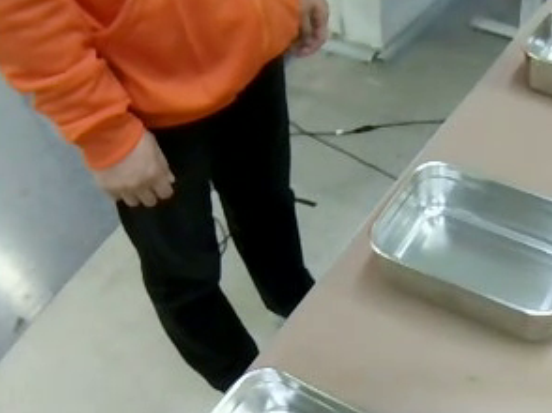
nearer to lens (the point at column 447, row 76 / the point at column 198, row 199) = the point at column 198, row 199
estimated depth of the point at column 149, row 361 = 1.68 m
measured depth of the point at column 327, row 77 = 2.37 m
viewer distance to the point at column 130, row 214 = 1.06 m
foreground pick, the point at column 363, row 188 vs the point at column 383, row 77 = the point at column 363, row 188
